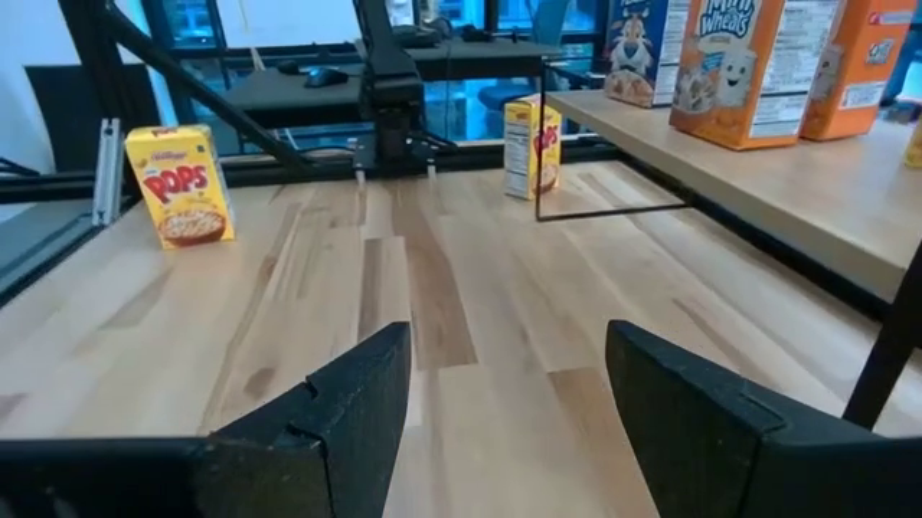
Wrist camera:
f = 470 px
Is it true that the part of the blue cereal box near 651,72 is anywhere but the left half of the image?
Yes
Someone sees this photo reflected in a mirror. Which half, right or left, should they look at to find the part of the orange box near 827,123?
Left
